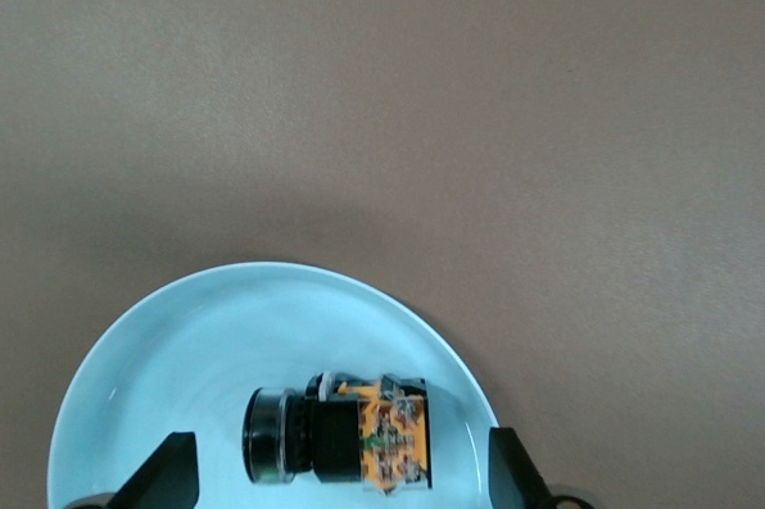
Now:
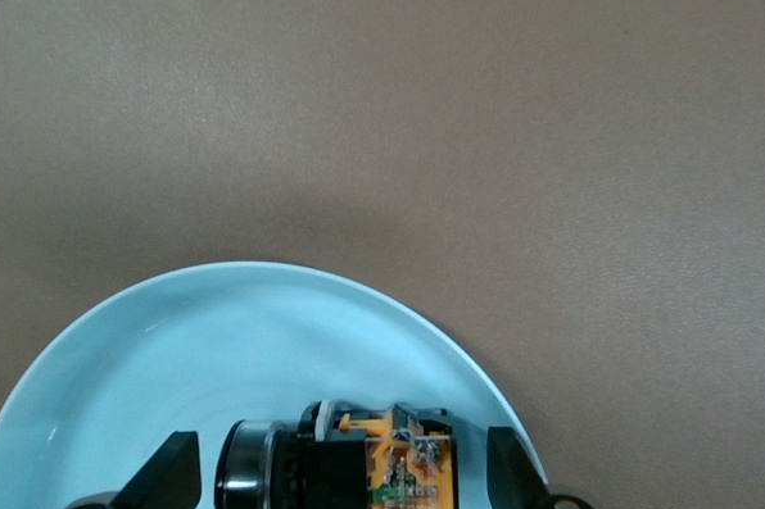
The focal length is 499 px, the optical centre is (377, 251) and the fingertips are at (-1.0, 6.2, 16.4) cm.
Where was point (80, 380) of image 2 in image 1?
[132, 356]
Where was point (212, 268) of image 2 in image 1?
[235, 267]
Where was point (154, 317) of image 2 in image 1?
[189, 306]
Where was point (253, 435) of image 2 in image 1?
[270, 399]
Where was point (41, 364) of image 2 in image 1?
[100, 346]
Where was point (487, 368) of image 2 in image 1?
[458, 347]
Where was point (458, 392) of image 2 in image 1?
[434, 366]
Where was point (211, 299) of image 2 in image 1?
[234, 291]
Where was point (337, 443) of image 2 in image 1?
[336, 403]
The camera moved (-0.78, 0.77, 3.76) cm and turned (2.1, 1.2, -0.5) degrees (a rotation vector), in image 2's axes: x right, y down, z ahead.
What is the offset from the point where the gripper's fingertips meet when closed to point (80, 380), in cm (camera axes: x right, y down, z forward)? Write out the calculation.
In image 1: (132, 356)
Lens distortion: small
Without the rotation = (132, 356) rotated by (-2.1, -1.2, 0.5) degrees = (116, 374)
Shift in x = 116 − 80 = 36 px
Pixels from centre = 116 − 377 = -261 px
Depth = (focal length × move right − pixels from centre × move ahead) / shift = (499 × (-0.78) − (-261) × 3.76) / 36 = (-389.22 − (-981.36)) / 36 = 592.14 / 36 = 16.4 cm
Right of the camera ≈ -9.9 cm
Down from the camera ≈ 4.3 cm
From the fingertips = (right, down, depth) − fingertips = (-9.9, 4.3, 16.4) − (-1.0, 6.2, 16.4) = (-8.9, -1.9, 0.0) cm
Between the fingers? no
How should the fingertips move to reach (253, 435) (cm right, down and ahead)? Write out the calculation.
In image 1: (270, 399)
Lens distortion: small
Without the rotation = (270, 399) rotated by (-2.1, -1.2, 0.5) degrees = (256, 419)
Shift in y = 419 − 435 = -16 px
Pixels from centre = 419 − 251 = 168 px
Depth = (focal length × move down − pixels from centre × move ahead) / shift = (499 × 0.77 − 168 × 3.76) / (-16) = (384.23 − 631.68) / (-16) = -247.45 / (-16) = 15.5 cm
Right of the camera = (x − centre x) × depth / focal length = (253 − 377) × 15.5 / 499 = -3.9 cm
Down from the camera = (y − centre y) × depth / focal length = (435 − 251) × 15.5 / 499 = 5.7 cm
From the fingertips = (right, down, depth) − fingertips = (-3.9, 5.7, 15.5) − (-1.0, 6.2, 16.4) = (-2.9, -0.5, -0.9) cm
Between the fingers? maybe
